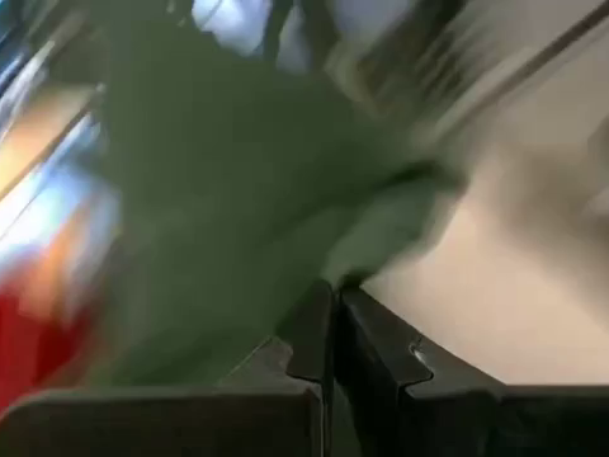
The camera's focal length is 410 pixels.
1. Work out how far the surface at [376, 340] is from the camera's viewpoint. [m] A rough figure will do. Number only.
0.07
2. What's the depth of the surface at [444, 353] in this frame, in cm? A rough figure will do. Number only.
7
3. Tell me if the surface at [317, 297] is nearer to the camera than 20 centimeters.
yes
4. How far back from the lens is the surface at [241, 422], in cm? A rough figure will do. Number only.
4
